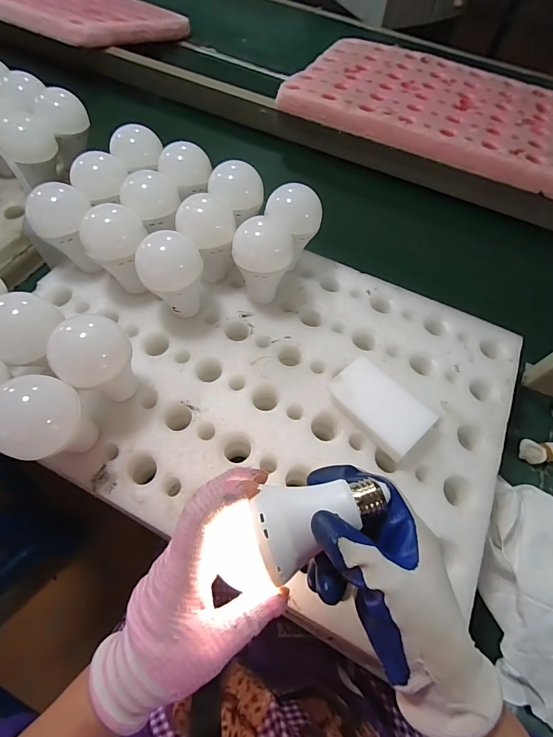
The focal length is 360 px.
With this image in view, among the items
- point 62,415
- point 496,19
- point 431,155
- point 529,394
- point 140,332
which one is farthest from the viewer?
point 496,19

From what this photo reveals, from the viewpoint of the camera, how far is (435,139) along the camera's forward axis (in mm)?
592

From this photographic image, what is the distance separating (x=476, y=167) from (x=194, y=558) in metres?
0.688

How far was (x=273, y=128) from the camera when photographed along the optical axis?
717mm

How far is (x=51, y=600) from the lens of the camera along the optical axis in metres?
0.994

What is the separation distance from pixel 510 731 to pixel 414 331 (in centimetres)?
34.0

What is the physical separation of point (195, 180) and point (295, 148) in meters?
0.400

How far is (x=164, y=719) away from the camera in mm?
324

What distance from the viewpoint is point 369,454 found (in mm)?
359

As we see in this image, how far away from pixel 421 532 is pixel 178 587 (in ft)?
0.516

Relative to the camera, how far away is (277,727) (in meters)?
0.317

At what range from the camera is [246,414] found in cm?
37.1

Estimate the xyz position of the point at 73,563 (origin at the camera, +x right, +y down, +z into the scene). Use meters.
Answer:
(-0.573, 0.550, 1.018)

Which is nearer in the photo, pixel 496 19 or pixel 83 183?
pixel 83 183

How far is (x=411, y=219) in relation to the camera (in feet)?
2.603

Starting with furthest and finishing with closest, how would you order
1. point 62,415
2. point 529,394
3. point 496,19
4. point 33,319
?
point 496,19
point 529,394
point 33,319
point 62,415

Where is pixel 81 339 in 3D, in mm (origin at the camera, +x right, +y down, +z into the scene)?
(-165, -24, 305)

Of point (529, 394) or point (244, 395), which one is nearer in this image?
point (244, 395)

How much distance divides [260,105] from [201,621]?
819 millimetres

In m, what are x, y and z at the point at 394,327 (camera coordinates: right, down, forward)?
(0.142, -0.049, 0.434)

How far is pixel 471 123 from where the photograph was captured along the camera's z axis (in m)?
0.633

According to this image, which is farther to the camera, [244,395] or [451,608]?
[244,395]

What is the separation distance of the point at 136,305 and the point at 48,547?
0.908m
